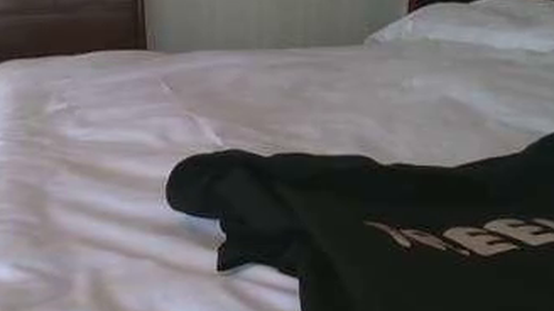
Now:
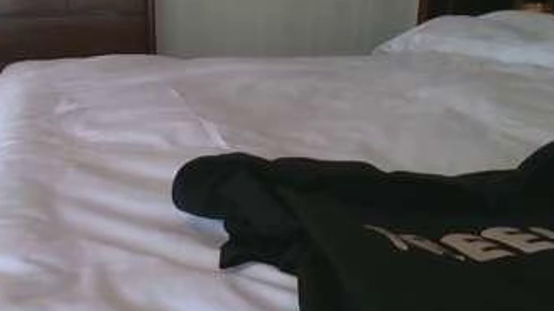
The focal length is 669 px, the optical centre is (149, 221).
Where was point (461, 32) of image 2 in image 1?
[453, 20]
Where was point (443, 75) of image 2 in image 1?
[437, 63]
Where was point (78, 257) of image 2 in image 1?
[71, 262]
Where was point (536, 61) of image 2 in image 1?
[529, 47]
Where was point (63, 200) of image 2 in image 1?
[55, 202]
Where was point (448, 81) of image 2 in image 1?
[442, 70]
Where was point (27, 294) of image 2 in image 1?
[20, 303]
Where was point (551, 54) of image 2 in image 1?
[544, 40]
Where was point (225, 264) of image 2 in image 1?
[223, 266]
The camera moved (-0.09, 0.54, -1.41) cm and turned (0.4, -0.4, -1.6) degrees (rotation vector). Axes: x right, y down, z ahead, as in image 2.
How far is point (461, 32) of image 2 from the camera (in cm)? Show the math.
In image 1: (453, 20)
Lens distortion: small
Corrected for the turn = (453, 20) rotated by (-0.4, 0.4, 1.6) degrees = (463, 33)
Shift in x = 463 - 461 = 2 px, too small to triangulate
Depth by eye ~ 168.8 cm
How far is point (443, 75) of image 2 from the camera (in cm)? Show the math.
In image 1: (437, 63)
Lens distortion: small
Corrected for the turn = (437, 63) rotated by (-0.4, 0.4, 1.6) degrees = (446, 76)
Shift in x = 446 - 443 = 3 px, too small to triangulate
Depth by eye ~ 122.2 cm
